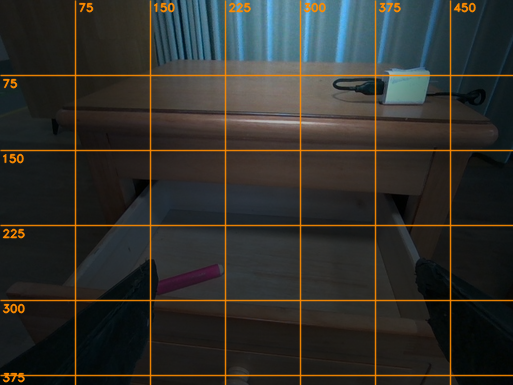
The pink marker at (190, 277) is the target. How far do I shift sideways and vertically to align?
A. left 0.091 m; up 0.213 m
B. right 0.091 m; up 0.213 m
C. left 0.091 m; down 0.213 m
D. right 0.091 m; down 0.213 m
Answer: C
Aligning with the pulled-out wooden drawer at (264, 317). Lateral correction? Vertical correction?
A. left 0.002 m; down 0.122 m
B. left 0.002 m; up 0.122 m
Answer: A
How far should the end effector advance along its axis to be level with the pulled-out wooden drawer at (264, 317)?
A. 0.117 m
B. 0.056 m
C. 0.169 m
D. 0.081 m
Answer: D
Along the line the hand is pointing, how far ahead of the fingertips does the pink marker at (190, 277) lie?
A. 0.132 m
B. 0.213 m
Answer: B
